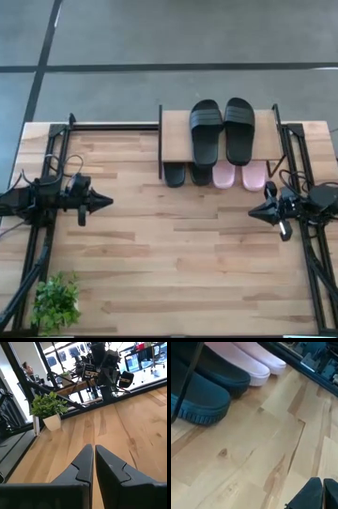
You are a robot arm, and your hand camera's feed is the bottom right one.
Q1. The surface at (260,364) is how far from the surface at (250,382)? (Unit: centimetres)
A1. Straight line: 6.4 centimetres.

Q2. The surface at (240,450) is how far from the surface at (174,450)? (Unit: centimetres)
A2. Straight line: 8.1 centimetres.

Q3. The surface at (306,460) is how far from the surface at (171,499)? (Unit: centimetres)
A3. Straight line: 20.6 centimetres.

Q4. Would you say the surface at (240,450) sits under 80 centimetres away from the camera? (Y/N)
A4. Y

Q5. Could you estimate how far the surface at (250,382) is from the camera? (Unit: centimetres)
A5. That's 45.6 centimetres.

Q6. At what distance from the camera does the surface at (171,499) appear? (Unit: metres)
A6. About 0.232 metres from the camera.

